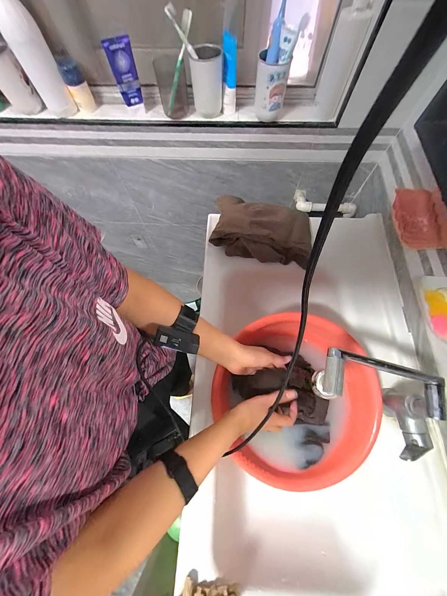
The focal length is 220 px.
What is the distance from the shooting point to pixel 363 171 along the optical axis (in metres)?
0.756

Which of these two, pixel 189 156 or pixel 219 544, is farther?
pixel 189 156

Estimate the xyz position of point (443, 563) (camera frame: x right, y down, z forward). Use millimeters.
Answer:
(388, 468, 394)

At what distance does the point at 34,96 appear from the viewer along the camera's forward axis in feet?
1.986

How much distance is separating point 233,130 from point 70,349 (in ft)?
2.355

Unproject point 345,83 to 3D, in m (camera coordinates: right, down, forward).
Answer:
(0.292, -0.516, 0.536)

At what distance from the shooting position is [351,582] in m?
0.408

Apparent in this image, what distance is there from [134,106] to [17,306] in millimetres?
724

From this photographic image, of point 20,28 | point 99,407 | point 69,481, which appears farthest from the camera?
point 20,28

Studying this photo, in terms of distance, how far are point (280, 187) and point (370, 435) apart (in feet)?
2.562

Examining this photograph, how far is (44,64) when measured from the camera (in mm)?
539

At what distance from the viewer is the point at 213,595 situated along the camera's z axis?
0.378m

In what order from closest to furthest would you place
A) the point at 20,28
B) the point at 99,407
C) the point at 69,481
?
the point at 69,481 → the point at 99,407 → the point at 20,28

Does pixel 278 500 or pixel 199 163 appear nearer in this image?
pixel 278 500

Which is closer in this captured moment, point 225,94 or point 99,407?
point 99,407

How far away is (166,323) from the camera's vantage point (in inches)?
14.96

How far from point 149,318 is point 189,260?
0.991 meters

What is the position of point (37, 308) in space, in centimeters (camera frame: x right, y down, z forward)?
(-16.4, 0.9, 19.8)

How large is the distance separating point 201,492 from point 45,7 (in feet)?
3.768

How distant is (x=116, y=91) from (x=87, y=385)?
2.689 feet

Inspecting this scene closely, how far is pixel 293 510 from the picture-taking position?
0.535 metres

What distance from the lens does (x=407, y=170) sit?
68.7 cm

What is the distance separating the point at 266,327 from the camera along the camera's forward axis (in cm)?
54.0
